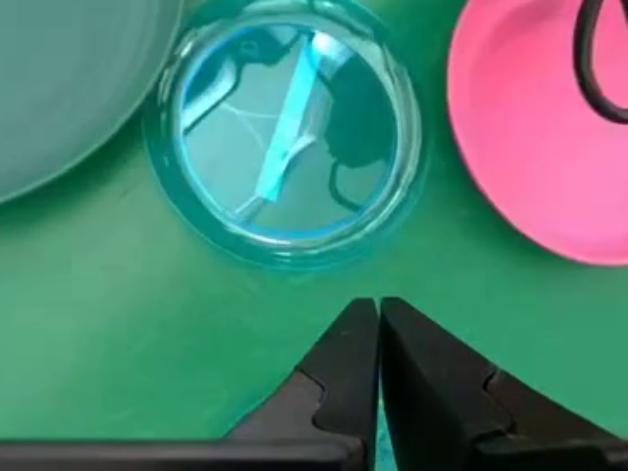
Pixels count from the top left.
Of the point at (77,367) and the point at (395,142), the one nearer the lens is the point at (77,367).
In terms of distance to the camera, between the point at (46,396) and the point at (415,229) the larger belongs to the point at (415,229).
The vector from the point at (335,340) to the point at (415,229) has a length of 237 mm.
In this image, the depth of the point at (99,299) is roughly 271 mm.
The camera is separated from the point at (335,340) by 84 mm.
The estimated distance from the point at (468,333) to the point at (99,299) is 199 mm.
